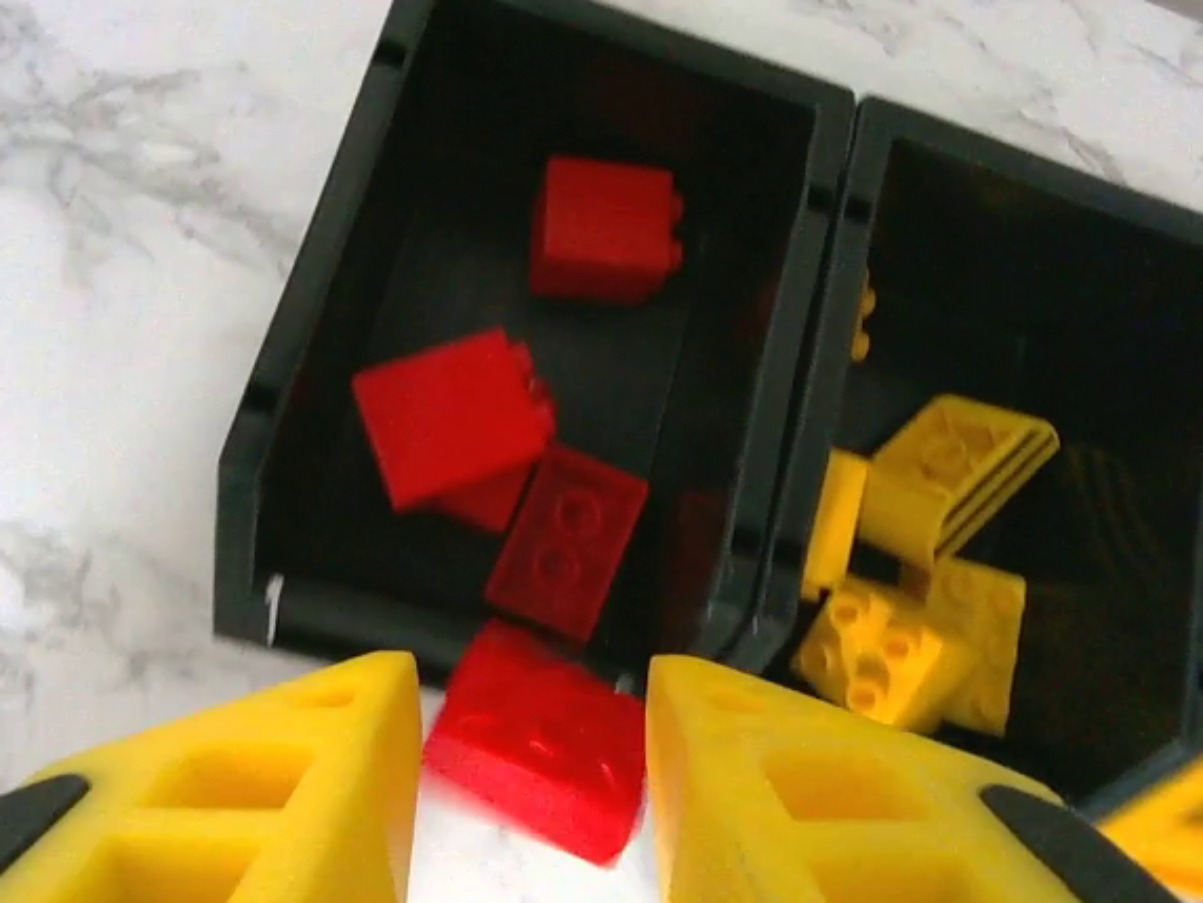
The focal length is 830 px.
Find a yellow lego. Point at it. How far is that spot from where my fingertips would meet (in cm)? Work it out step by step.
Where the fingertips would meet: pixel (535, 699), depth ≈ 9.5 cm
Yellow lego: pixel (962, 457), depth ≈ 24.8 cm
Ahead = object depth - fingertip depth = 24.8 - 9.5 = 15.3 cm
Right of the fingertips ≈ 13.1 cm
Down from the fingertips ≈ -2.5 cm
Total distance = √(ahead² + right² + down²) = √(15.3² + 13.1² + (-2.5)²) = 20.3 cm
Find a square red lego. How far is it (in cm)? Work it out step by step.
Position in the image: (457, 413)
Edge pixels: (373, 444), (541, 385)
Apparent span = √((541 - 373)² + (444 - 385)²) = 178 px
True span ≈ 4.4 cm
Distance from the camera = focal length · true span / apparent span = 830 · 4.4 / 178 = 20.5 cm
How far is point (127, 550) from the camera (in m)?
0.243
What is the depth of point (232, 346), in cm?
25.8
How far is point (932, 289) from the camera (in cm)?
27.0
